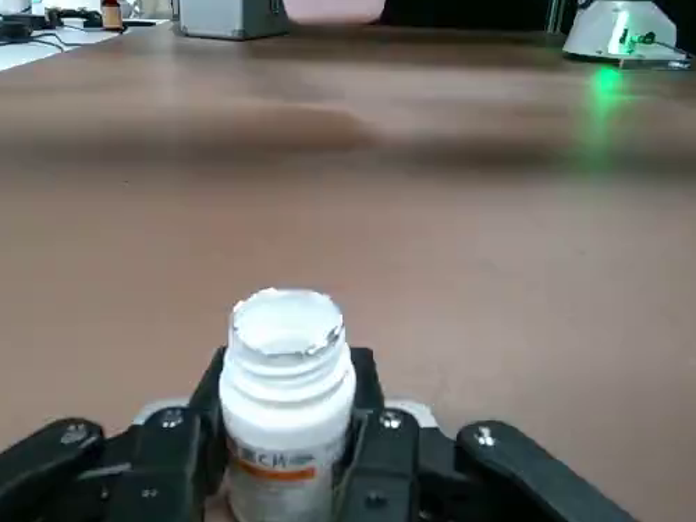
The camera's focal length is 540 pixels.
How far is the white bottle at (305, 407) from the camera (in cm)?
12.0
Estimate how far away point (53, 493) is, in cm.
9.5
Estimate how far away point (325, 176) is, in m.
0.378
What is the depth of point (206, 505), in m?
0.141
